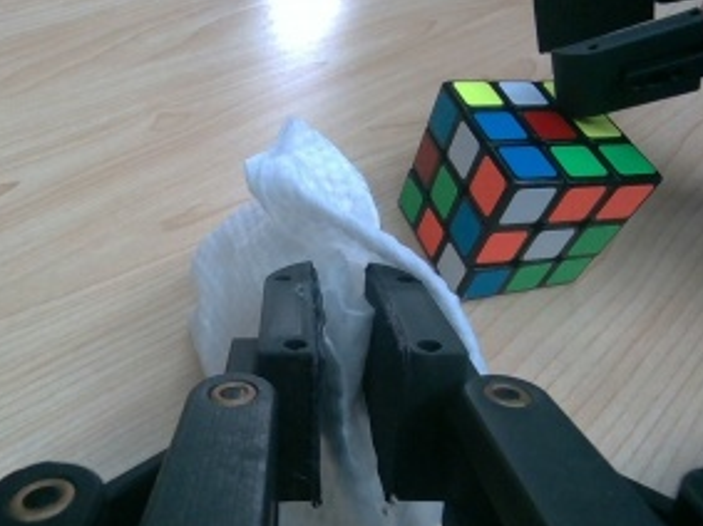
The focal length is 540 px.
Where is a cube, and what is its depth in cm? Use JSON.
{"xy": [530, 179], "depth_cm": 16.0}
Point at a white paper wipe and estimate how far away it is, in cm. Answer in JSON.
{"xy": [311, 224], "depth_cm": 11.5}
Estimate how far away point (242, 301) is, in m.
0.143
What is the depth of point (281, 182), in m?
0.116
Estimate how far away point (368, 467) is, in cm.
9.3
